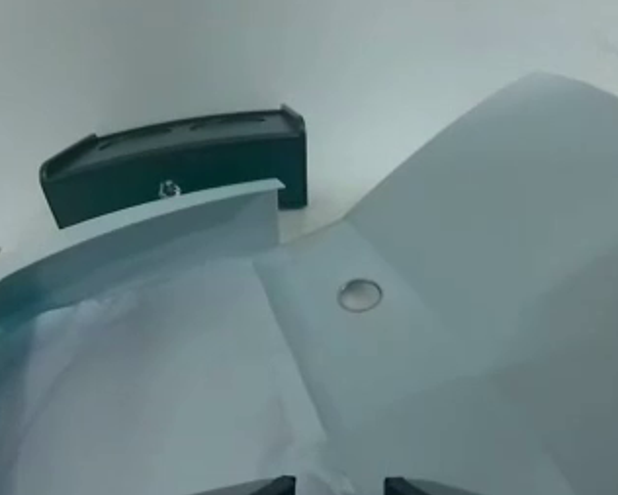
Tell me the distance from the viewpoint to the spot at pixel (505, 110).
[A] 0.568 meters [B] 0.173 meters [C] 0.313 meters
[B]
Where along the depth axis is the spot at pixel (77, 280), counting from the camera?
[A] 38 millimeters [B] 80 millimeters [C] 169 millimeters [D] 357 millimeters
[C]
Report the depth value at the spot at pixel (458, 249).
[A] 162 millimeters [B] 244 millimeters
[A]
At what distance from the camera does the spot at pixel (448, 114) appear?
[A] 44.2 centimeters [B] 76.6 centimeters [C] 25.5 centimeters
[A]
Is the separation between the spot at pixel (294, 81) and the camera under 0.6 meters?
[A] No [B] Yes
[B]
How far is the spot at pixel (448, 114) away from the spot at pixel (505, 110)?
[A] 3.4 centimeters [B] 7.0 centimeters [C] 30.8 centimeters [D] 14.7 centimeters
[C]
